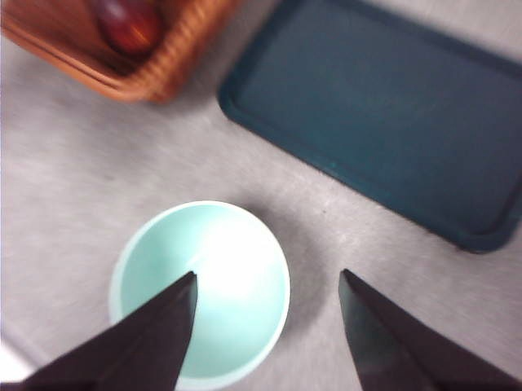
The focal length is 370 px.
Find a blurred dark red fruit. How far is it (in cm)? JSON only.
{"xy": [130, 23], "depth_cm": 31.6}
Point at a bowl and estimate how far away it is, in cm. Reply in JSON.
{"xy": [205, 284], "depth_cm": 29.7}
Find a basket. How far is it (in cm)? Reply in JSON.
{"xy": [155, 73], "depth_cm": 28.7}
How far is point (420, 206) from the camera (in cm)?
28.5
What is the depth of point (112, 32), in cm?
32.1
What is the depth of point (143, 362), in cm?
8.2
